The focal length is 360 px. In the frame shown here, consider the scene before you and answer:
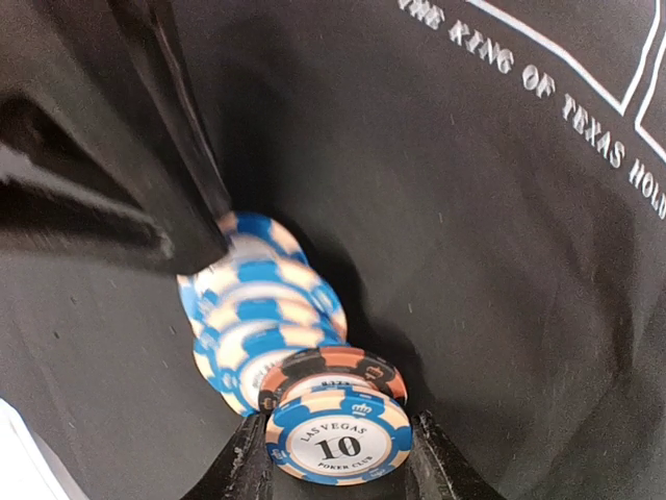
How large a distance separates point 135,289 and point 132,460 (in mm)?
69

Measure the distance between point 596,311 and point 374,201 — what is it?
8.0 centimetres

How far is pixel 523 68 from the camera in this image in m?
0.093

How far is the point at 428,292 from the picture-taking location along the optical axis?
9.5 cm

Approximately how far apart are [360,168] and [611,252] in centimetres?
8.5

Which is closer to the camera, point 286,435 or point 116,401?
point 286,435

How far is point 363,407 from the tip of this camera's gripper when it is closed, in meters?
0.025

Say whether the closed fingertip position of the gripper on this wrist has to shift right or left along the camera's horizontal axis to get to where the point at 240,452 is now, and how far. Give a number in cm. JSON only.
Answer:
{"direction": "left", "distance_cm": 2.3}

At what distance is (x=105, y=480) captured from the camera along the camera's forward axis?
105mm

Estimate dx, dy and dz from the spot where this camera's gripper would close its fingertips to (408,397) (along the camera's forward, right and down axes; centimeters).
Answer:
(0.2, 2.0, -0.9)

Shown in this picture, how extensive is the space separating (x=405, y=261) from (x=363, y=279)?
1.2cm

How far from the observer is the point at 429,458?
0.238 feet

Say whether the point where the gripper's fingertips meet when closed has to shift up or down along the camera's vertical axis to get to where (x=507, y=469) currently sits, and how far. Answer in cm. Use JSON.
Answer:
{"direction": "down", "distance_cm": 2.0}

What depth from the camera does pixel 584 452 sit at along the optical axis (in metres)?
0.089

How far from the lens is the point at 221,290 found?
88 mm

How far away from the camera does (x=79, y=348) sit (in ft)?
0.349

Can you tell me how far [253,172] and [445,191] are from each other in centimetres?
5.6

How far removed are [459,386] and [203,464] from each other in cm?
8.8

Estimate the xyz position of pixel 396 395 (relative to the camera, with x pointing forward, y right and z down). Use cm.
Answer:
(8.3, 1.6, 3.7)

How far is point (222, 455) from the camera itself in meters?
0.070

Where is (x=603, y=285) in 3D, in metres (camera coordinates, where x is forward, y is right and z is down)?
(0.090, 0.085, 0.012)

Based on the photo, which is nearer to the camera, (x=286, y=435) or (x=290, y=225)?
(x=286, y=435)

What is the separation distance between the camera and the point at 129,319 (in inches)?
4.10

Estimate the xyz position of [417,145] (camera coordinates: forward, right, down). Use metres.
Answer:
(0.096, 0.024, -0.029)
